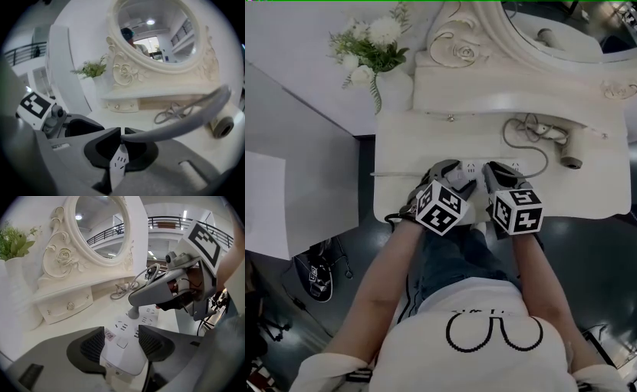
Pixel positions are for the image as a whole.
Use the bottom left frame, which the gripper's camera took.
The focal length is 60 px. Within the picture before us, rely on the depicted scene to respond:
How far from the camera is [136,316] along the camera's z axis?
0.492ft

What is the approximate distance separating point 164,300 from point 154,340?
0.057m

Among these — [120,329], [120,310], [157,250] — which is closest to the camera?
[120,329]

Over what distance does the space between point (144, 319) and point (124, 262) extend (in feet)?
1.615

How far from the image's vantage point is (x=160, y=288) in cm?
8.1

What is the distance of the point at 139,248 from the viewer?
0.669 metres

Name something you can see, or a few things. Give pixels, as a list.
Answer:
- oval mirror [100, 225]
- plug [135, 312]
- power strip [149, 319]

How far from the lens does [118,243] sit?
322.9 cm

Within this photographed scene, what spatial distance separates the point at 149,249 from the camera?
3.784 metres

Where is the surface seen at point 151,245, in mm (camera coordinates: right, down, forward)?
(1861, -3109, 3264)

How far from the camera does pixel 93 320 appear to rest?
156 mm

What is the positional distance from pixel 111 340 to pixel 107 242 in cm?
498.9

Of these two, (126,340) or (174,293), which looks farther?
(126,340)

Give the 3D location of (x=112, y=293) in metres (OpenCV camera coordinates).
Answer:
(-0.054, -0.003, 0.332)

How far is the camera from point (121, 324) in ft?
0.438

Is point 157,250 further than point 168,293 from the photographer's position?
Yes

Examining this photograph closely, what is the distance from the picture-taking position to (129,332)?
0.365 ft

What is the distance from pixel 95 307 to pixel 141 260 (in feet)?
2.964
